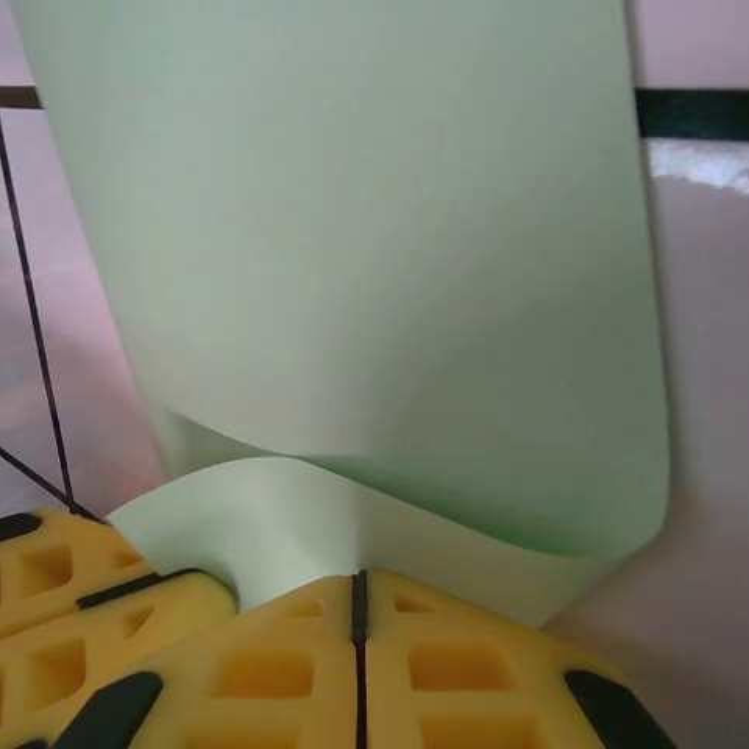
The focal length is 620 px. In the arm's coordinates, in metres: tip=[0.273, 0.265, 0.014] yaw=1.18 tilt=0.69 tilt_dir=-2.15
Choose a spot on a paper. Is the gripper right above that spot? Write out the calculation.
Paper: at (364, 214)
Going straight down, the gripper lands at: (379, 592)
Error right in the picture ~ 0.000 m
Error up in the picture ~ 0.057 m
Picture right, in the arm's axes = (cos(yaw), sin(yaw)) = (cos(1.18), sin(1.18)) = (0.381, 0.925)
Picture up, in the arm's axes = (-sin(yaw), cos(yaw)) = (-0.925, 0.381)
Move = error right * picture right + error up * picture up = 0.000 * (0.381, 0.925) + 0.057 * (-0.925, 0.381) = (-0.053, 0.022) m
Target = tip + move = (0.273, 0.265) + (-0.053, 0.022) = (0.220, 0.287) m
Length of the move = sqrt((-0.053)**2 + 0.022**2) = 0.057 m
Lined up (within 0.02 m)? 0.057 >= 0.02, so no
